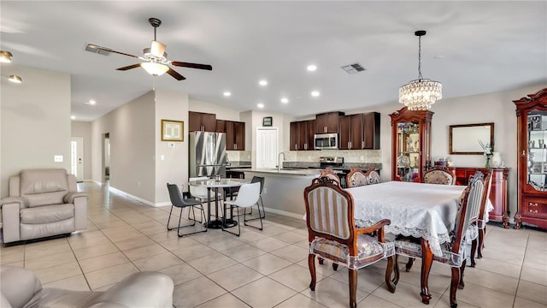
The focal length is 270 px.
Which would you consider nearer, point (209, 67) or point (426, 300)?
point (426, 300)

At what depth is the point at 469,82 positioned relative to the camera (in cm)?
454

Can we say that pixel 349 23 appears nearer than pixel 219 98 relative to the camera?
Yes

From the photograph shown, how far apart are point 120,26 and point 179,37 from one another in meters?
0.61

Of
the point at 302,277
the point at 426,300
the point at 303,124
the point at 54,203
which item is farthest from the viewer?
the point at 303,124

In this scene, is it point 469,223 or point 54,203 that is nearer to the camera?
point 469,223

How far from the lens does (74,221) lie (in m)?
3.90

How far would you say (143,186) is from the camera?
650cm

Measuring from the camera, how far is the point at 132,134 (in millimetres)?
7047

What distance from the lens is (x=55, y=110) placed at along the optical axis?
15.0 ft

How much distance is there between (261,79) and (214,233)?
279 centimetres

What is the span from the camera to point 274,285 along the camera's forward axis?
2.49m

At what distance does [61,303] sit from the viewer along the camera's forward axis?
1.27 metres

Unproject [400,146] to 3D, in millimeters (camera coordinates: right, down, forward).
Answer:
(2750, -157, 5887)

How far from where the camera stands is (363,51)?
11.6 ft

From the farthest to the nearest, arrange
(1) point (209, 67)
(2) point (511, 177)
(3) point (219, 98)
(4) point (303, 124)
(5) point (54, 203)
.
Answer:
(4) point (303, 124) > (3) point (219, 98) > (2) point (511, 177) > (5) point (54, 203) > (1) point (209, 67)

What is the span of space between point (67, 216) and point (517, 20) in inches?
228

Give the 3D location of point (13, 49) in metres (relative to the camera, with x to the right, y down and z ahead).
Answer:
(-3.48, -1.40, 3.64)

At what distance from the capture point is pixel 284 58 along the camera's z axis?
386 cm

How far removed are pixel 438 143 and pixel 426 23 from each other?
3.69 metres

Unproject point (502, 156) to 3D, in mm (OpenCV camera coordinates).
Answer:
(4174, 54, 4941)

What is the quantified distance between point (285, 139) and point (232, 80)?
3.75 meters

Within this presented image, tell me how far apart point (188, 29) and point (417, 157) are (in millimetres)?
4938
